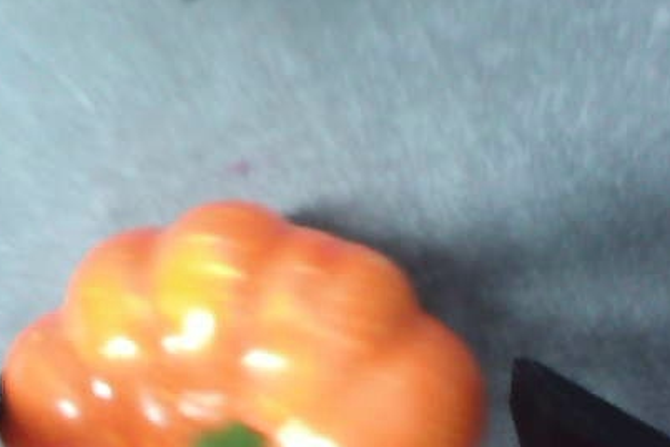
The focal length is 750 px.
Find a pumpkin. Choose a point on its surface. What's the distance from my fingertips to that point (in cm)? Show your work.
Where the fingertips would meet: pixel (260, 385), depth ≈ 12.3 cm
Pumpkin: pixel (241, 323), depth ≈ 10.7 cm
Forward = object depth - fingertip depth = 10.7 - 12.3 = -1.6 cm
Right of the fingertips ≈ -0.3 cm
Down from the fingertips ≈ -1.3 cm
Distance = √(forward² + right² + down²) = √((-1.6)² + (-0.3)² + (-1.3)²) = 2.1 cm
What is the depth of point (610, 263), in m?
0.161
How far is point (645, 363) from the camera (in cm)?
15.8
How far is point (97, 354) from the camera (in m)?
0.112
